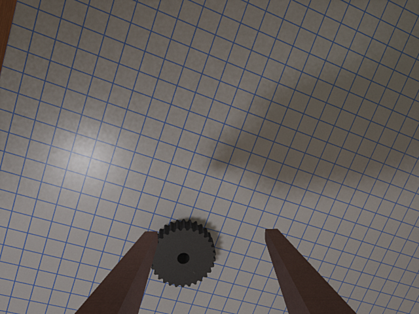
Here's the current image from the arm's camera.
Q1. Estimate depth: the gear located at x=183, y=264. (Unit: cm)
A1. about 19.4 cm

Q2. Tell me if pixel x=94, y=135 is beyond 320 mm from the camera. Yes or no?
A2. no

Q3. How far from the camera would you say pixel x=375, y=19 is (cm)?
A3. about 19.0 cm

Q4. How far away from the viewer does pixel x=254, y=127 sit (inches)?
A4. about 7.7 in

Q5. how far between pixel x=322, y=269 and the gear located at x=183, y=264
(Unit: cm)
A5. about 12.4 cm

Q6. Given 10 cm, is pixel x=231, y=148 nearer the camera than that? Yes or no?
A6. no

